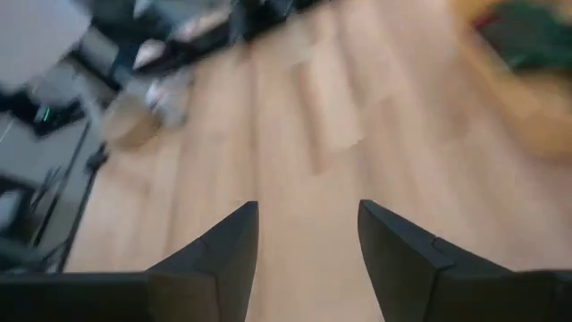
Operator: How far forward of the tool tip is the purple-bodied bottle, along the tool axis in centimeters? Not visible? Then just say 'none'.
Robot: none
